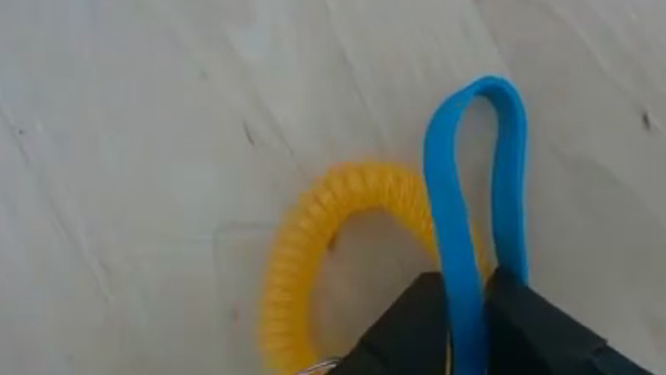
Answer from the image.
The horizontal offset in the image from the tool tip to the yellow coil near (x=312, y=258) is 2.9cm left.
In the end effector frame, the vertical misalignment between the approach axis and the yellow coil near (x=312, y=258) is 0.7cm up.
